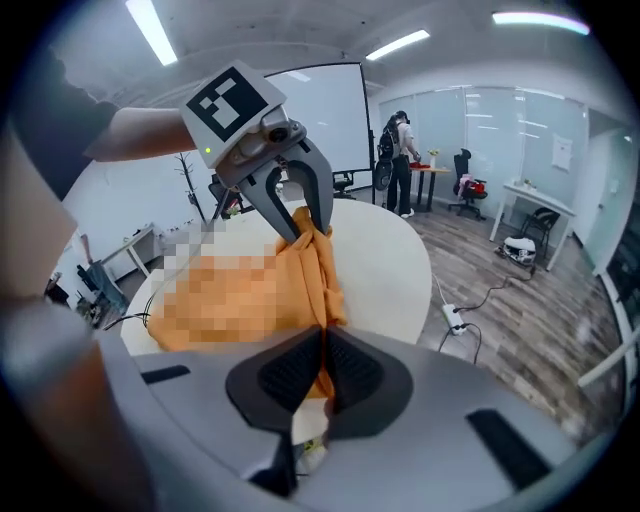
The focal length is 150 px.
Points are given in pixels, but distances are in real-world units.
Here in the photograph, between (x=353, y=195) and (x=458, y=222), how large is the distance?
7.887 feet

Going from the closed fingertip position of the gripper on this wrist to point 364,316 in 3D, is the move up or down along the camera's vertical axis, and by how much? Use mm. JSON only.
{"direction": "down", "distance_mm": 42}

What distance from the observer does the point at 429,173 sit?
2.615 metres

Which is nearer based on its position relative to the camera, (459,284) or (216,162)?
(216,162)

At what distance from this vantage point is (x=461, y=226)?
5.988ft

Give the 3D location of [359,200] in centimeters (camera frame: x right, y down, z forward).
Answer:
(75.9, -116.2, 322.7)

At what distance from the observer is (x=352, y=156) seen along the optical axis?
1091mm

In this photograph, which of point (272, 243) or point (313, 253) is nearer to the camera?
point (313, 253)

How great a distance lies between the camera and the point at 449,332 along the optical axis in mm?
768

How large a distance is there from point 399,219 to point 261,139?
1.547ft

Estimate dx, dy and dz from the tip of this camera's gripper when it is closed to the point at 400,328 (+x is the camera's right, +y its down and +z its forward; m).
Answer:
(0.110, 0.051, 0.075)

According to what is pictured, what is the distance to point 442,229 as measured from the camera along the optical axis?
1818mm

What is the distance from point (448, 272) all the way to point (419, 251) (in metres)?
1.285

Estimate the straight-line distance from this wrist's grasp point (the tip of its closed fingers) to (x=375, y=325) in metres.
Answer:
0.126

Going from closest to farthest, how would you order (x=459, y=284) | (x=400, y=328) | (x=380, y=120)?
(x=400, y=328) → (x=459, y=284) → (x=380, y=120)

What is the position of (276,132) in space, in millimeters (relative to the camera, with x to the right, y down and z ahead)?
(-46, -113, 116)

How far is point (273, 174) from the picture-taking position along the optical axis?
0.154 meters

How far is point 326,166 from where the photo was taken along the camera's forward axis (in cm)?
15.8

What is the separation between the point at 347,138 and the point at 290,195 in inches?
101.70

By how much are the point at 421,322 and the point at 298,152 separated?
0.878 feet

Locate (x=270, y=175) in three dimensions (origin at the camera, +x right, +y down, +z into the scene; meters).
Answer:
(-0.060, -0.085, 0.150)

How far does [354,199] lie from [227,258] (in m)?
3.240

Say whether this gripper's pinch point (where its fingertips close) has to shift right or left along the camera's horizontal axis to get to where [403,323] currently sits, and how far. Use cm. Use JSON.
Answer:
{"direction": "right", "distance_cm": 11.6}

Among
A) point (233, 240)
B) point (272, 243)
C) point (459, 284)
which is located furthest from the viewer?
point (459, 284)

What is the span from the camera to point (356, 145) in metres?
1.040

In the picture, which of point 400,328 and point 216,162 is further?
point 400,328

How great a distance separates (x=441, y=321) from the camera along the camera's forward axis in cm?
84.2
